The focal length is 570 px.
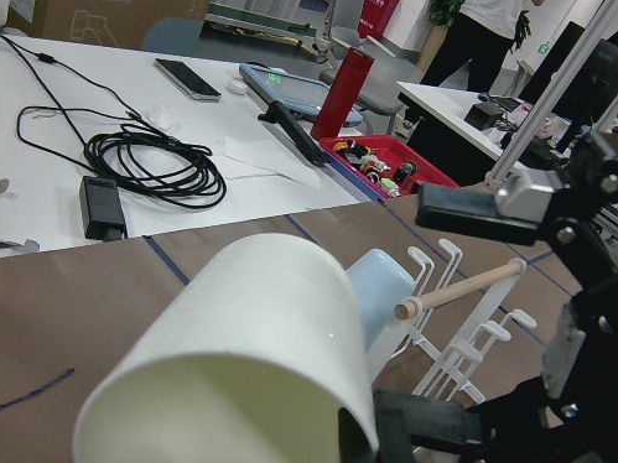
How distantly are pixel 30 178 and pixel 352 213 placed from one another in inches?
18.99

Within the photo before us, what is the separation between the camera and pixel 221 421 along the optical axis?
192 millimetres

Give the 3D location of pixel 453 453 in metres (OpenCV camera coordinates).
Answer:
(0.056, 0.086, 0.220)

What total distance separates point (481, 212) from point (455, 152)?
6.468 feet

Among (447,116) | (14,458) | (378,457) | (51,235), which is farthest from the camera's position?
(447,116)

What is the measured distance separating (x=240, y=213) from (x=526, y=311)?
0.51 m

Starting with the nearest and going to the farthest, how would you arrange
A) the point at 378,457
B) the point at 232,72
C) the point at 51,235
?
1. the point at 378,457
2. the point at 51,235
3. the point at 232,72

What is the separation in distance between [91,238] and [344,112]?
0.73m

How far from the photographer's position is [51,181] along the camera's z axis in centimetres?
82.6

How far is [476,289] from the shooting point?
549mm

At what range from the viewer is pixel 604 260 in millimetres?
173

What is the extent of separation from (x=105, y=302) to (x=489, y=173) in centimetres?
100.9

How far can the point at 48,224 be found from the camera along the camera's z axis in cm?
75.2

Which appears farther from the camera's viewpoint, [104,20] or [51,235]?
[104,20]

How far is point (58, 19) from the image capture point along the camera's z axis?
260.3 centimetres

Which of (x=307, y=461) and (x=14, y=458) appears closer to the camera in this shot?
(x=307, y=461)

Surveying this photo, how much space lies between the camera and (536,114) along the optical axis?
1.25 meters

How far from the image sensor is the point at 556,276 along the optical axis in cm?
110.9

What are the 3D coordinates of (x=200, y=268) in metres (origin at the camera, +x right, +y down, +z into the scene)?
(-0.127, 0.043, 0.679)

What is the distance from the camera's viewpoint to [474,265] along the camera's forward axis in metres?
1.00

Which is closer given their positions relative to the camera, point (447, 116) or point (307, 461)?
point (307, 461)

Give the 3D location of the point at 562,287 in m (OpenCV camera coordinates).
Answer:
(0.487, 0.108, 1.080)

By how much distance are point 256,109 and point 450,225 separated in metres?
1.23
